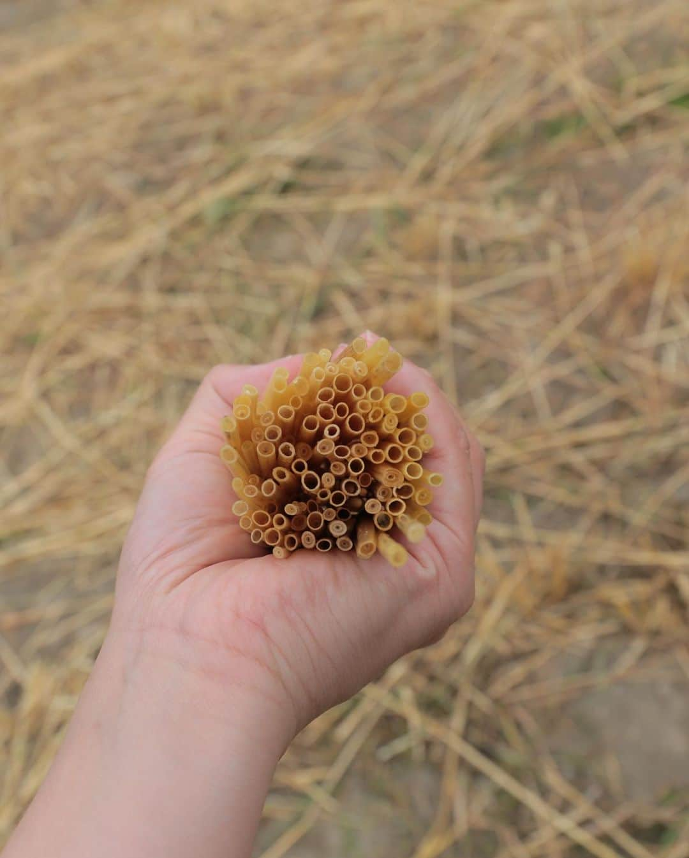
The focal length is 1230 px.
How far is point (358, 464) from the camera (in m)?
0.272
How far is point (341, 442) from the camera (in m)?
0.278
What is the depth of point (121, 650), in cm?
28.2
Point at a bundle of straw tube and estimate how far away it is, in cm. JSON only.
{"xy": [332, 458], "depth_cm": 27.4}
